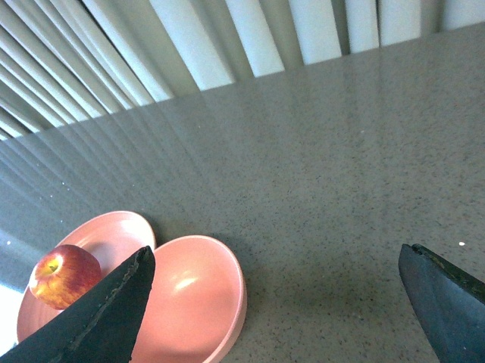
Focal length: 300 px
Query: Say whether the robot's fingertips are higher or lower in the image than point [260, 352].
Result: higher
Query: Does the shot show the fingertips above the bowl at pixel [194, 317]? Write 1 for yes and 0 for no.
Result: 1
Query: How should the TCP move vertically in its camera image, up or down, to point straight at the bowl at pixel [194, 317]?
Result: down
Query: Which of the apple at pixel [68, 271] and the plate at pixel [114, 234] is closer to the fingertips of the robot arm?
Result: apple
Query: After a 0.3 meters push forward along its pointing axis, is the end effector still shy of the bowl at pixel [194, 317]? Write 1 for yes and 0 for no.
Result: 0
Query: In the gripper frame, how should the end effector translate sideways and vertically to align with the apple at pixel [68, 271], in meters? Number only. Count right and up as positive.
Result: -0.21, -0.19
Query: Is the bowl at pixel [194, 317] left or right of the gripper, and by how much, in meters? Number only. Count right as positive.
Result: -0.06
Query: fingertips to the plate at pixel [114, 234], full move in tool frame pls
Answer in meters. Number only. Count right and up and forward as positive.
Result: -0.20, -0.22, 0.28
